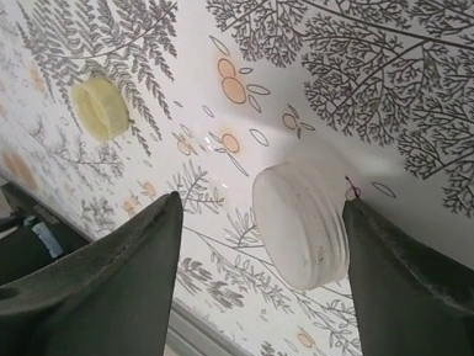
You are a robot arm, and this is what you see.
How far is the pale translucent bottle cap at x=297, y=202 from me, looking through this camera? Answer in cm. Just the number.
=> 14.7
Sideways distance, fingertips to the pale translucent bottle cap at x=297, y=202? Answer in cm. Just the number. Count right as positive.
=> +1.1
